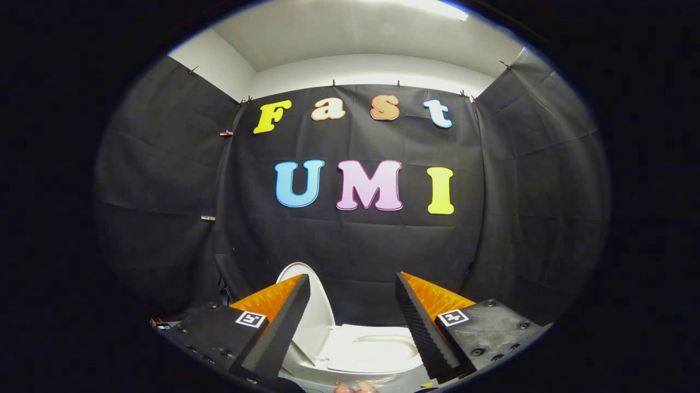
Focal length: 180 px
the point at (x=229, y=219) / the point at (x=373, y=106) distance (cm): 138
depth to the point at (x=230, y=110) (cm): 112
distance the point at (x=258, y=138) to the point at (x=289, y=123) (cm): 26
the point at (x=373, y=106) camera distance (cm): 109
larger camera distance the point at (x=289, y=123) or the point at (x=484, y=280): point at (x=289, y=123)
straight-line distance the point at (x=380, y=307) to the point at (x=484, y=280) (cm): 66
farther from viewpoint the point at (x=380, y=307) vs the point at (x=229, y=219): point at (x=229, y=219)
